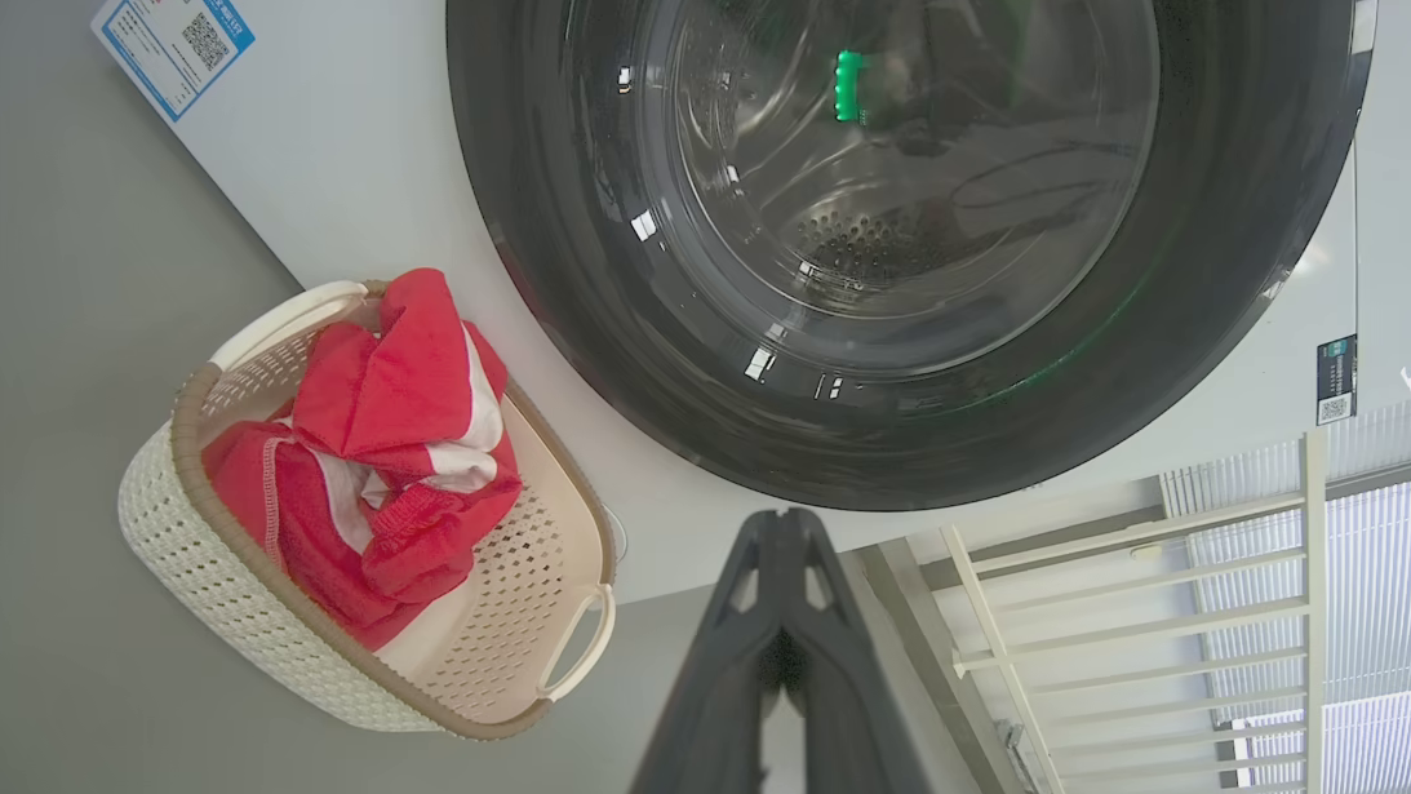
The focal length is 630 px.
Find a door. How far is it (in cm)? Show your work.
Position in the image: (575, 233)
Opposite edges: (496, 242), (1305, 242)
Size in pixels = 1305 - 496 = 809 px
Actual size ≈ 48.5 cm
Distance = focal length × actual size / size in pixels = 630 × 48.5 / 809 = 37.8 cm
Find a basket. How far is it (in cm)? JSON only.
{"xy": [238, 608], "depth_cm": 34.8}
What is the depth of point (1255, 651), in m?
1.777
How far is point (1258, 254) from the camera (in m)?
0.354
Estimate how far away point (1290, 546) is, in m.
1.533
